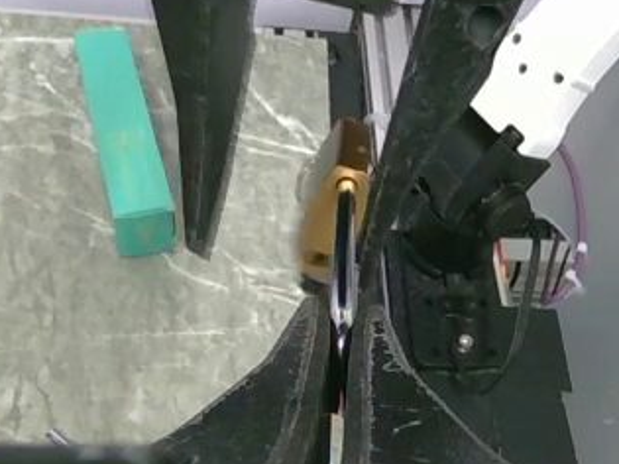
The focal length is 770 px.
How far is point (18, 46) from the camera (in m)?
0.64
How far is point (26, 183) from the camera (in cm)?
56.1
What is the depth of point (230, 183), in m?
0.59
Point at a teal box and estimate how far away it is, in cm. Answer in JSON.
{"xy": [132, 166], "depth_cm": 52.8}
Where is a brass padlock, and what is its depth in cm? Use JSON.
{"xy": [340, 164], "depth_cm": 17.3}
